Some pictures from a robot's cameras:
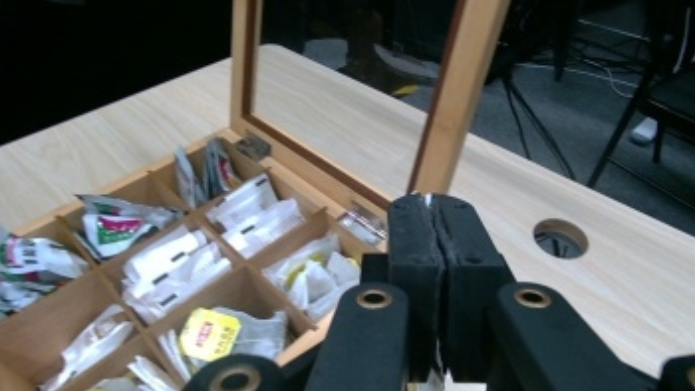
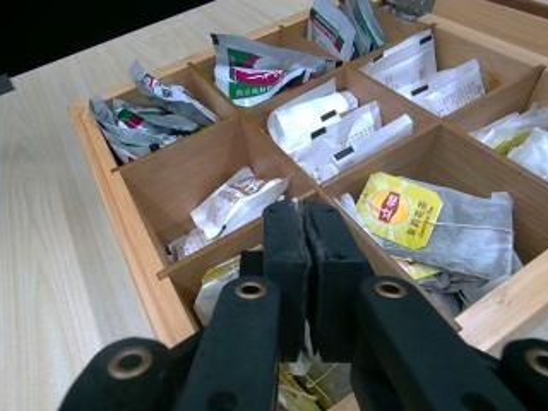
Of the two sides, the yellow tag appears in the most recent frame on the right.
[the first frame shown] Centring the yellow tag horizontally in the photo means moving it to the right.
